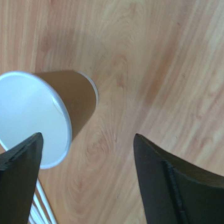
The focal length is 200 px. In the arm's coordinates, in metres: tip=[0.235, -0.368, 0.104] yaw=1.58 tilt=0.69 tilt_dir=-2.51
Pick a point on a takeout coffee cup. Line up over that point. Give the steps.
Takeout coffee cup: pixel (41, 117)
Going straight down, the gripper lands at: (124, 107)
Offset right in the image ≈ -0.043 m
Offset up in the image ≈ 0.010 m (measured in the arm's xy plane; from this camera angle, the point appears below the landing spot)
Image right, in the arm's axes = (cos(yaw), sin(yaw)) = (cos(1.58), sin(1.58)) = (-0.009, 1.000)
Image up, in the arm's axes = (-sin(yaw), cos(yaw)) = (-1.000, -0.009)
Move = offset right * image right + offset up * image up = -0.043 * (-0.009, 1.000) + 0.010 * (-1.000, -0.009) = (-0.010, -0.043) m
Goal = tip + move = (0.235, -0.368) + (-0.010, -0.043) = (0.225, -0.411) m
Distance to move = sqrt((-0.010)^2 + (-0.043)^2) = 0.044 m
Lined up already (within 0.02 m)? 0.044 >= 0.02, so no
